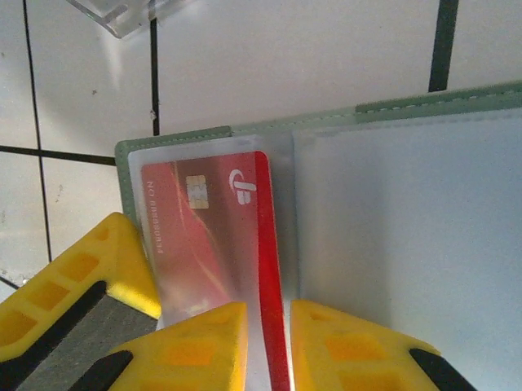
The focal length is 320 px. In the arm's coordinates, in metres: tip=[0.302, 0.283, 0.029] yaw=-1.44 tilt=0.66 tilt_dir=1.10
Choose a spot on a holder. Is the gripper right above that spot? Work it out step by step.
Holder: at (408, 228)
Where the gripper would land: (272, 314)
Gap right in the picture: about 0.035 m
Gap up in the picture: about 0.028 m
Picture right, in the arm's axes = (cos(yaw), sin(yaw)) = (cos(-1.44), sin(-1.44)) = (0.130, -0.991)
Picture up, in the arm's axes = (-sin(yaw), cos(yaw)) = (0.991, 0.130)
Move = gap right * picture right + gap up * picture up = 0.035 * (0.130, -0.991) + 0.028 * (0.991, 0.130) = (0.032, -0.031) m
Goal = tip + move = (0.302, 0.283) + (0.032, -0.031) = (0.334, 0.252) m
Distance to move = sqrt(0.032^2 + (-0.031)^2) = 0.045 m
Lined up (within 0.02 m)? 0.045 >= 0.02, so no
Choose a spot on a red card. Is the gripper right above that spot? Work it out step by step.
Red card: at (204, 228)
Where the gripper would land: (272, 314)
Gap right in the picture: about -0.025 m
Gap up in the picture: about 0.023 m
Picture right, in the arm's axes = (cos(yaw), sin(yaw)) = (cos(-1.44), sin(-1.44)) = (0.130, -0.991)
Picture up, in the arm's axes = (-sin(yaw), cos(yaw)) = (0.991, 0.130)
Move = gap right * picture right + gap up * picture up = -0.025 * (0.130, -0.991) + 0.023 * (0.991, 0.130) = (0.020, 0.028) m
Goal = tip + move = (0.302, 0.283) + (0.020, 0.028) = (0.322, 0.311) m
Distance to move = sqrt(0.020^2 + 0.028^2) = 0.034 m
Lined up (within 0.02 m)? 0.034 >= 0.02, so no
